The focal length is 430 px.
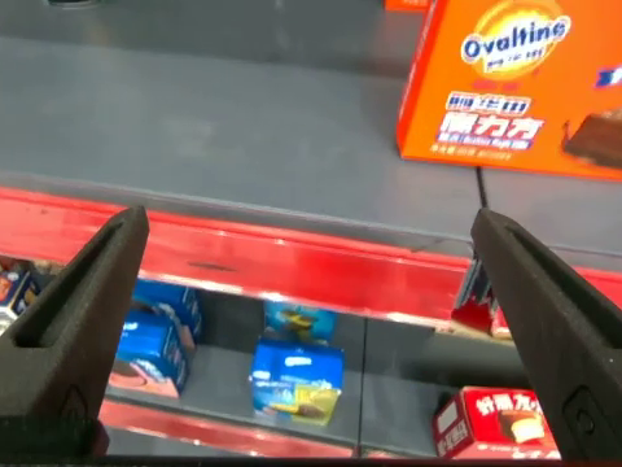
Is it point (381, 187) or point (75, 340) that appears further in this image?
point (381, 187)

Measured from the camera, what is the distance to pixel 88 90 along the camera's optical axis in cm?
26.2

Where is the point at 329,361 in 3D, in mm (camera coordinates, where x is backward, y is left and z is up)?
(-446, -18, -133)

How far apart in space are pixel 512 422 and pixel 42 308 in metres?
0.48

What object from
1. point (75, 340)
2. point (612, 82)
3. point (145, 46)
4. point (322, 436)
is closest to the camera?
point (75, 340)

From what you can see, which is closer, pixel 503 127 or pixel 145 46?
pixel 503 127

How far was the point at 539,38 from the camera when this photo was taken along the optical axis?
0.19 m

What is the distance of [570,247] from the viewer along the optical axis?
0.21 metres

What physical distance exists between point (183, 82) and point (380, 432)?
45.8 centimetres

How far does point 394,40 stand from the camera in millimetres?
326

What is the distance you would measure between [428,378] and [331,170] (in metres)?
0.43

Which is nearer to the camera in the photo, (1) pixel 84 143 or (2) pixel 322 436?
(1) pixel 84 143

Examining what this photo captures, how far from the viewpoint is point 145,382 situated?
1.614 feet

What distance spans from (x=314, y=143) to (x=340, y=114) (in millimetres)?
32

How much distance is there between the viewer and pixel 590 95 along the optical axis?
20.4 centimetres

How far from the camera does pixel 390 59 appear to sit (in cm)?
30.8

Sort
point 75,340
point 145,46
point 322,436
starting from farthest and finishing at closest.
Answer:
1. point 322,436
2. point 145,46
3. point 75,340

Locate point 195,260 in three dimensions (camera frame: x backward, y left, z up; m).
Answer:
(-0.219, 0.061, -0.014)

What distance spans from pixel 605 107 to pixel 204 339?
50.2cm

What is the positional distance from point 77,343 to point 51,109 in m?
0.23

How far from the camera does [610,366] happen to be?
3.00 inches

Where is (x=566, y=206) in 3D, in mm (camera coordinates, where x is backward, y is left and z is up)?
(-227, -130, 14)

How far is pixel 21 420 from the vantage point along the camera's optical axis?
2.31 inches
